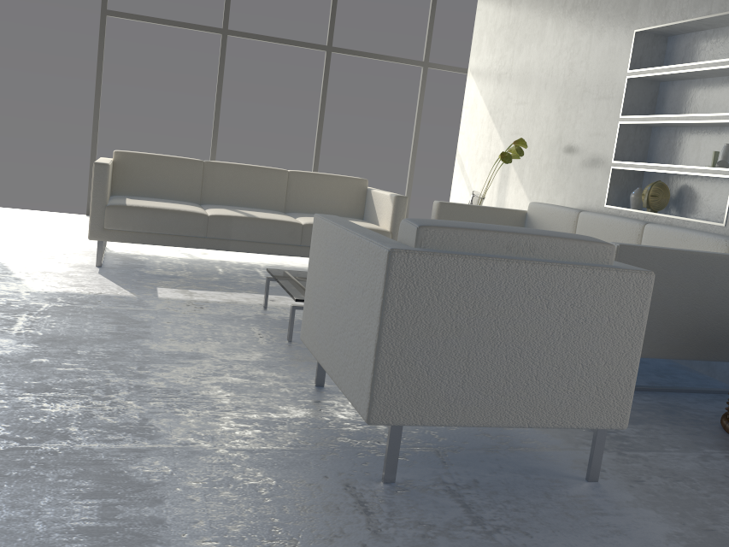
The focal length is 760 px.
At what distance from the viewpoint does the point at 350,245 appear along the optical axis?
6.85ft

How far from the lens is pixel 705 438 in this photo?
102 inches

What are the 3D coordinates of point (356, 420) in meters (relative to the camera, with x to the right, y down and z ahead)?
(-0.02, 0.45, 2.34)

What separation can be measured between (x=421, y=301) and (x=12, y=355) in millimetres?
1504

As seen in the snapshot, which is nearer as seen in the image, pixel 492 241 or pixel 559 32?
pixel 492 241

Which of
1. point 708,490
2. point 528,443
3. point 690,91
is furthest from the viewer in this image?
point 690,91

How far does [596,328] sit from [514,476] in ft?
1.50

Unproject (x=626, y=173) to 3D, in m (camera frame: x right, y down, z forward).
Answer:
(1.50, -0.57, 4.37)

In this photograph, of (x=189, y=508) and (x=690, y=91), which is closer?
(x=189, y=508)

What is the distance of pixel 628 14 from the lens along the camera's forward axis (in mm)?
4297

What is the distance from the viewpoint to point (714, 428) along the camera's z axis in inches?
107

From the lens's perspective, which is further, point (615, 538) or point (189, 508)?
point (615, 538)

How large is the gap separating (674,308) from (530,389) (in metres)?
1.33

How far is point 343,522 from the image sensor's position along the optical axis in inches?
66.0

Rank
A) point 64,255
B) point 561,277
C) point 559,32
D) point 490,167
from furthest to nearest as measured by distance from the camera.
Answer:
1. point 490,167
2. point 559,32
3. point 64,255
4. point 561,277

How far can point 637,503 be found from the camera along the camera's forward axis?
78.2 inches

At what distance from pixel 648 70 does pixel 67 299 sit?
3188mm

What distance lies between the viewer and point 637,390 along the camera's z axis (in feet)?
10.2

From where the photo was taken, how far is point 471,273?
185 centimetres

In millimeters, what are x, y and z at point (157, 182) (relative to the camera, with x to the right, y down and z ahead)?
(-1336, -588, 4860)

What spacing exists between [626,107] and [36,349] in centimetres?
333

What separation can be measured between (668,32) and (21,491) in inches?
154

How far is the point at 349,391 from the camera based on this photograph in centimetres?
200
